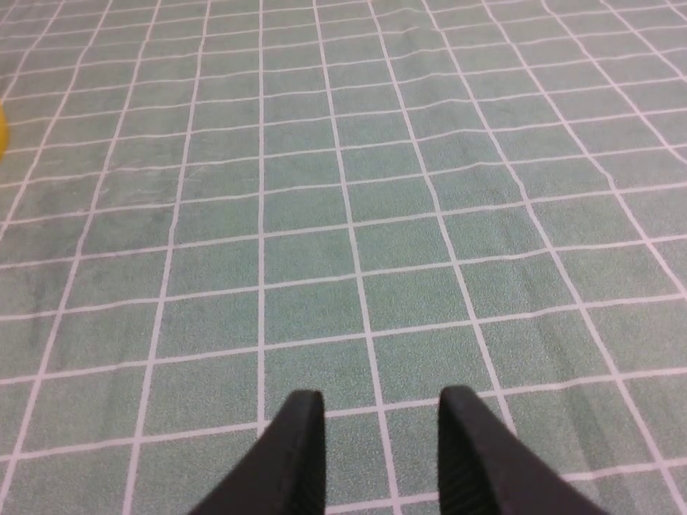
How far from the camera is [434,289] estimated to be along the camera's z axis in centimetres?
30.8

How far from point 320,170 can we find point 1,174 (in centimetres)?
20.3

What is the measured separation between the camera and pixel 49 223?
37.2 cm

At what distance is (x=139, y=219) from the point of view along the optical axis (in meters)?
0.368

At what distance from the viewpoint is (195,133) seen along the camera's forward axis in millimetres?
437

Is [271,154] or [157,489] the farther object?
[271,154]

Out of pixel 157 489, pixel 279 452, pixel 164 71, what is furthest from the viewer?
pixel 164 71

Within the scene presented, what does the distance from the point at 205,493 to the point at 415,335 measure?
0.109 metres

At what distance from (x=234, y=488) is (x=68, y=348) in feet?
0.799

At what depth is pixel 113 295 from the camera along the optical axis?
0.323m

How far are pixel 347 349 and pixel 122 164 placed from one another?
0.703 ft

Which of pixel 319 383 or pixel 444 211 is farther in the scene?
pixel 444 211

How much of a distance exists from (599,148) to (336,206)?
0.530 ft

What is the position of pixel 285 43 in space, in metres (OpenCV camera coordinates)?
(-0.047, -0.174, 0.533)

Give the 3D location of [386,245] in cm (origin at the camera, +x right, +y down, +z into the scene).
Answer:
(2.2, -0.6, 33.5)

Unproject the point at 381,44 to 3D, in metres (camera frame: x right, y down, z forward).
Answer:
(0.030, -0.168, 0.518)

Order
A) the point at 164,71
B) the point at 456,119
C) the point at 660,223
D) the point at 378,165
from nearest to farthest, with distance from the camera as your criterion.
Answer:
the point at 660,223 < the point at 378,165 < the point at 456,119 < the point at 164,71

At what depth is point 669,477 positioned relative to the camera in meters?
0.228

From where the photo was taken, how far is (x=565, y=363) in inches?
10.62

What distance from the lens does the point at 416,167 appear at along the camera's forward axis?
386 millimetres

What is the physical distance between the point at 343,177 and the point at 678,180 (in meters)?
0.186

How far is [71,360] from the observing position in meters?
0.292
